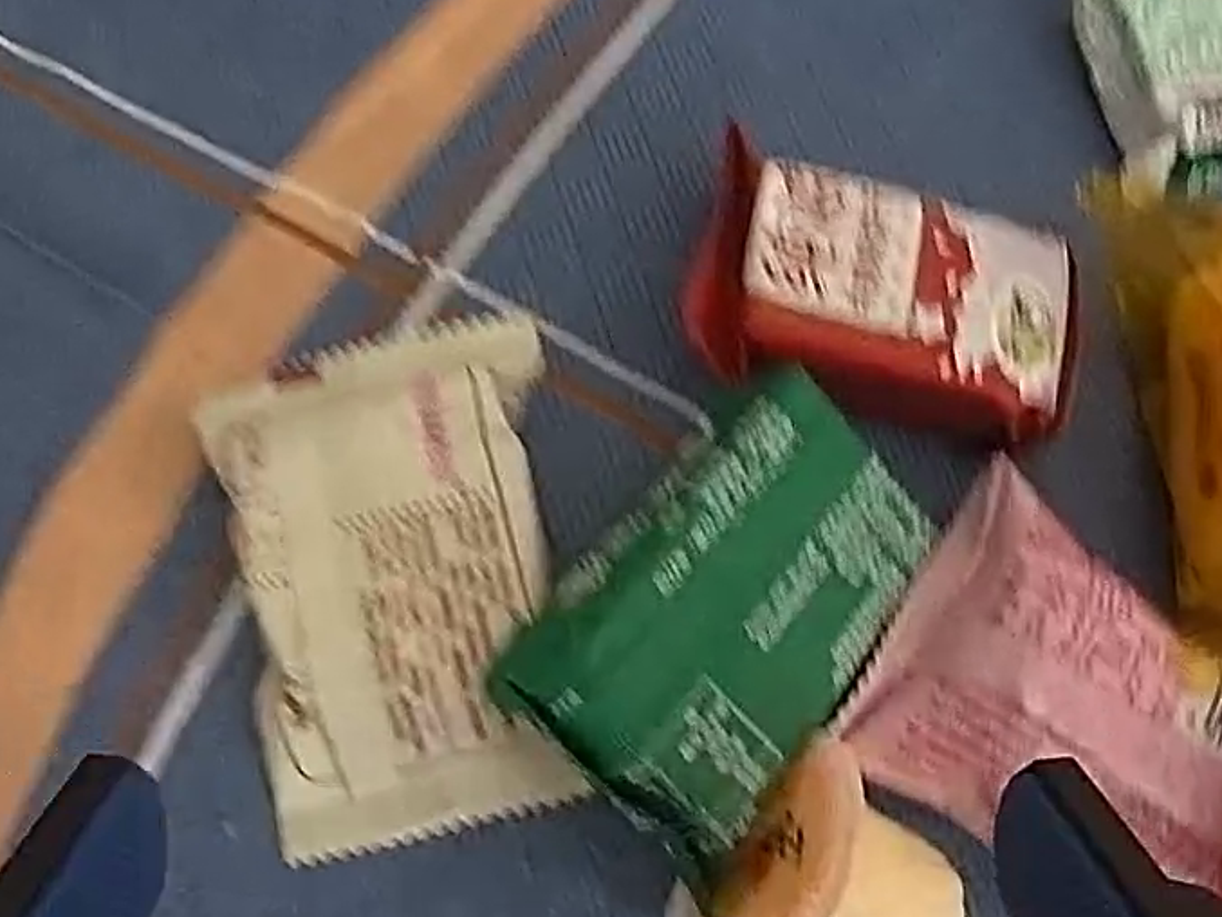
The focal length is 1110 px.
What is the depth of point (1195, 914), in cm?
7.7
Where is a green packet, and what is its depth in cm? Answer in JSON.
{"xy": [713, 623], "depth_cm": 16.5}
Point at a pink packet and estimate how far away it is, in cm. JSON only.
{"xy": [1047, 670], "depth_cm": 16.2}
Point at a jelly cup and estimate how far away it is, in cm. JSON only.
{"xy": [822, 903], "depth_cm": 14.6}
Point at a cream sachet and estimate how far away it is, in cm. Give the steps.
Location: (387, 598)
Edges: (359, 344), (455, 829)
Span in the image = sqrt((455 - 359)^2 + (829 - 344)^2) = 494 px
Real span: about 8.8 cm
Depth = focal length * real span / span in the image = 1110 * 8.8 / 494 = 19.8 cm
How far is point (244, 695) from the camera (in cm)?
19.2
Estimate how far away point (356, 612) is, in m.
0.18
